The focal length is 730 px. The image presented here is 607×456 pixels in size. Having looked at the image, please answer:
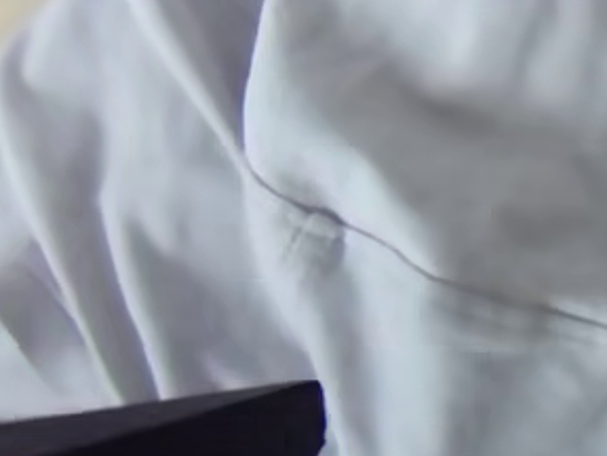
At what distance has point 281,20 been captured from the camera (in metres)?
0.19

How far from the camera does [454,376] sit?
169 millimetres

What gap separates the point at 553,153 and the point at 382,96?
4.6 cm

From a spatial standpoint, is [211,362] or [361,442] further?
[211,362]

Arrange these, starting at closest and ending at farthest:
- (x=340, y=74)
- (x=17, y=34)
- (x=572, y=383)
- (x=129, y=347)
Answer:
1. (x=572, y=383)
2. (x=340, y=74)
3. (x=129, y=347)
4. (x=17, y=34)

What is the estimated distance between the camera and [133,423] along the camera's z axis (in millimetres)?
75

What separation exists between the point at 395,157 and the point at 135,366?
0.324 feet

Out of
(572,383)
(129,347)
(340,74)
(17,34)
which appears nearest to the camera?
(572,383)

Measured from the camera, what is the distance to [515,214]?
0.17m

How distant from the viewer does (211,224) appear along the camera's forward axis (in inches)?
7.98

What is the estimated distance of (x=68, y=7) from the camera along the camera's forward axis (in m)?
0.23

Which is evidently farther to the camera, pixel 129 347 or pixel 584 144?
pixel 129 347

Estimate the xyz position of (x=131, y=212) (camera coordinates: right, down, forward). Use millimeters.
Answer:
(-51, -4, 210)

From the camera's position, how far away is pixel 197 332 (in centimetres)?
20.2

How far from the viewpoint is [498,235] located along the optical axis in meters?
0.17

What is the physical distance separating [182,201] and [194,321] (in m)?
0.03

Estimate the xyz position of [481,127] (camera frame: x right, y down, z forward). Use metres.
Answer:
(0.044, -0.025, 0.178)

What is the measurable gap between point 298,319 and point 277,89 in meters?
0.06

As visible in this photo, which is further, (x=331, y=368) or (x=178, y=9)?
(x=178, y=9)

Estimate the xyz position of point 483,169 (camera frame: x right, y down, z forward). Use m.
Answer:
(0.044, -0.014, 0.173)

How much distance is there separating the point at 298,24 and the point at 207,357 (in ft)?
0.31

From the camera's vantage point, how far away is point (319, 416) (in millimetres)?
113
